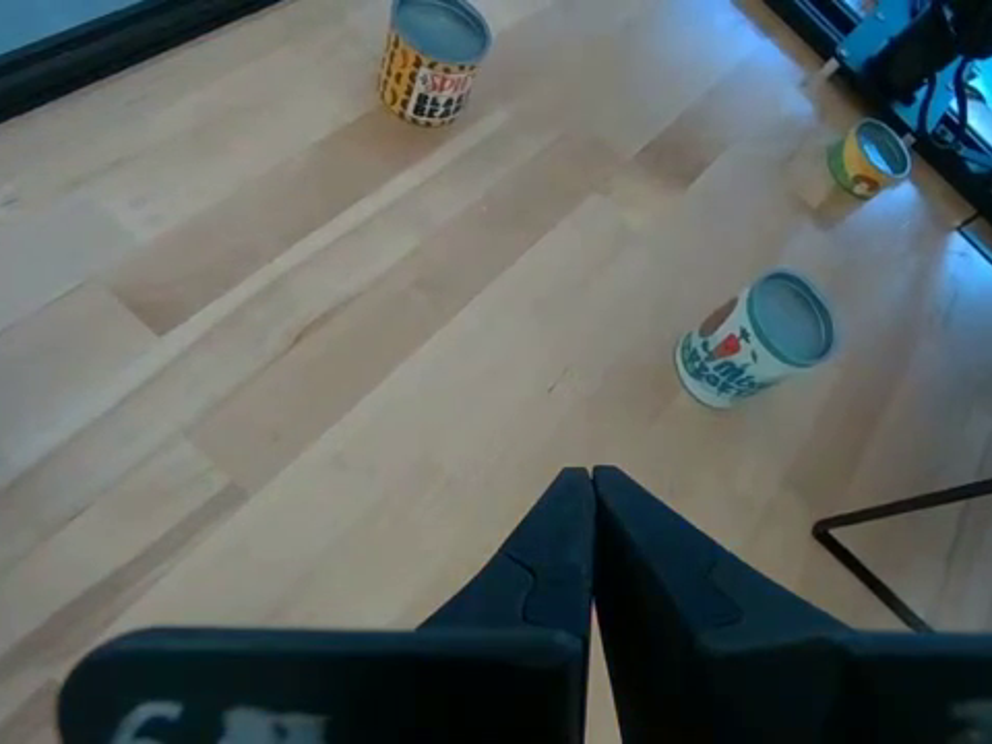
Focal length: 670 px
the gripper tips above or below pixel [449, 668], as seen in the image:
Above
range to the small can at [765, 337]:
39.9cm
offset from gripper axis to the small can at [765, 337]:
Right: 13.5cm / down: 5.8cm
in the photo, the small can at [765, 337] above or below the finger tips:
Above
